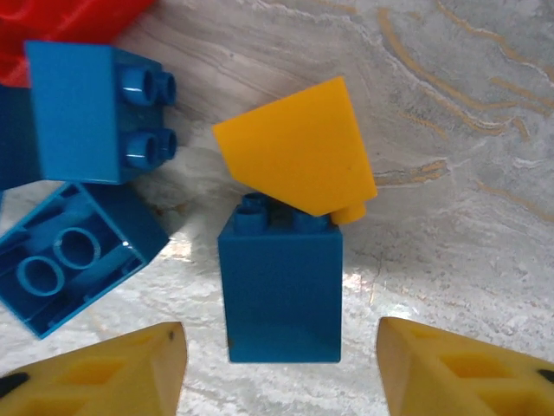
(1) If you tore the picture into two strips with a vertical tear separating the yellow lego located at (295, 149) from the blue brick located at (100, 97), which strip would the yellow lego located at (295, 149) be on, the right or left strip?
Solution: right
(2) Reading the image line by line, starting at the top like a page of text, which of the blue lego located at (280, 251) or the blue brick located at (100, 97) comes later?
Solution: the blue lego
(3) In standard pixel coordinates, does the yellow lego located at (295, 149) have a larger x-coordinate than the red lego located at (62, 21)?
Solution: yes
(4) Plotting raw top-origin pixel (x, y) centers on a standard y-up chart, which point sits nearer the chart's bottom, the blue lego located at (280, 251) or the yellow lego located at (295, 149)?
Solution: the yellow lego
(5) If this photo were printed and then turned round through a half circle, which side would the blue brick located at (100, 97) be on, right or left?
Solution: right
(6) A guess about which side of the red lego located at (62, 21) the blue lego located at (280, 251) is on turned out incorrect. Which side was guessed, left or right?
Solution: left
